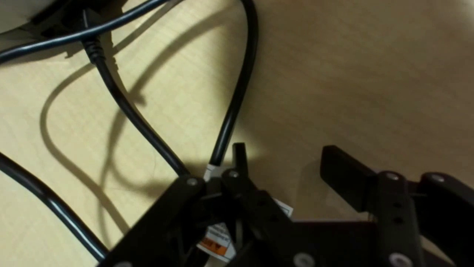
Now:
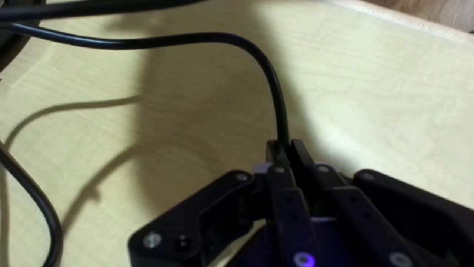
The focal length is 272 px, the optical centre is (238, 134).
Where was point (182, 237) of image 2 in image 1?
on the gripper
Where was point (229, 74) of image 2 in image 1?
[458, 38]
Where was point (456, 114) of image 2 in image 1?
out of view
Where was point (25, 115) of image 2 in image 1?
[152, 65]
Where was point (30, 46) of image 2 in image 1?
out of view
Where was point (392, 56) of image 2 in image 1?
out of view
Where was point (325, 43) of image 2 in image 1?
out of view
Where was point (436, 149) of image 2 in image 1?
out of view
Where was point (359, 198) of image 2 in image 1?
on the gripper
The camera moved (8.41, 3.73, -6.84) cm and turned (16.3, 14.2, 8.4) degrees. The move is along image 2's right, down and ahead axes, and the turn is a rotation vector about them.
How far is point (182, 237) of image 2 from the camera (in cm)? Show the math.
Same point in image 1: it moves with the camera, so can't triangulate
Estimated depth: about 8.6 cm
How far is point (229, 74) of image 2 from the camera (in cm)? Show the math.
Same point in image 1: (458, 38)
Lens distortion: small
With the camera's turn undone = (458, 38) rotated by (-16.3, -14.2, -8.4) degrees = (347, 106)
Parallax in x = 347 - 229 = 118 px
Pixels from centre = 347 - 238 = 109 px
Depth = (focal length * move right - pixels from centre * move ahead) / parallax = (272 * 8.41 - 109 * (-6.84)) / 118 = (2287.52 - (-745.56)) / 118 = 3033.08 / 118 = 25.7 cm
